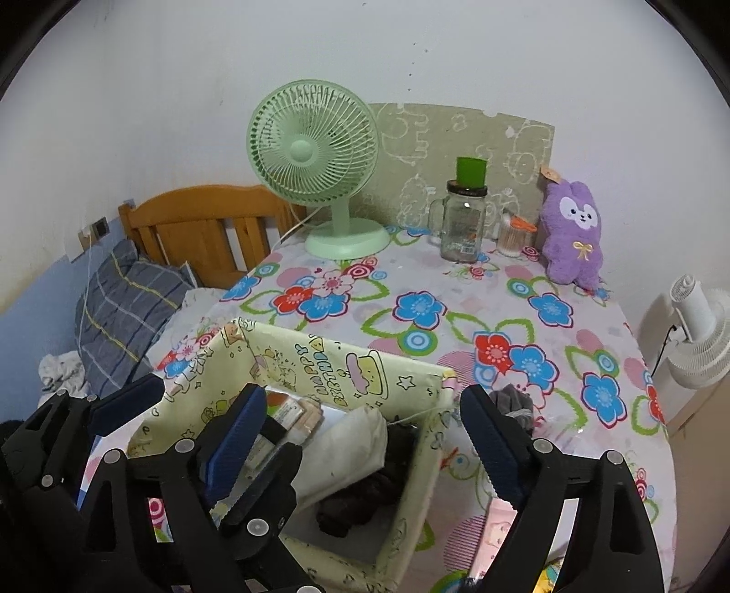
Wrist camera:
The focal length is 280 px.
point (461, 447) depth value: 23.0 cm
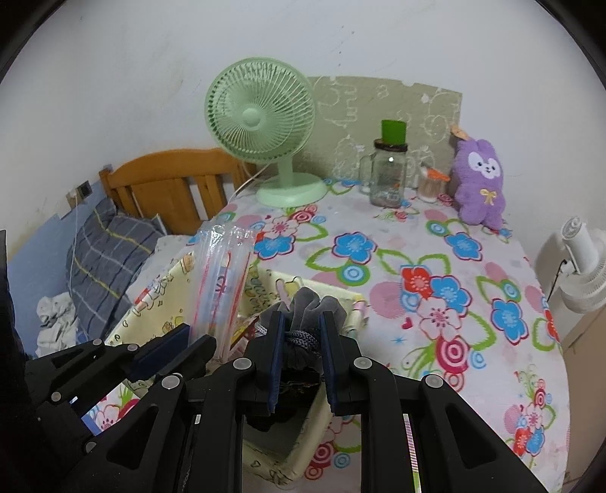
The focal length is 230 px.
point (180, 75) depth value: 48.9 cm
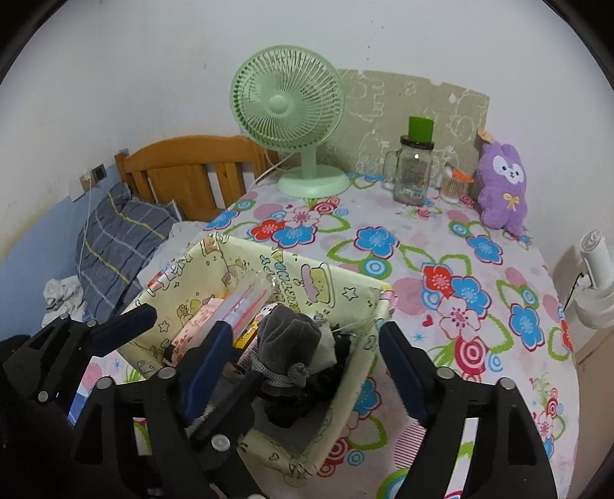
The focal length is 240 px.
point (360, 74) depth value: 41.8 cm
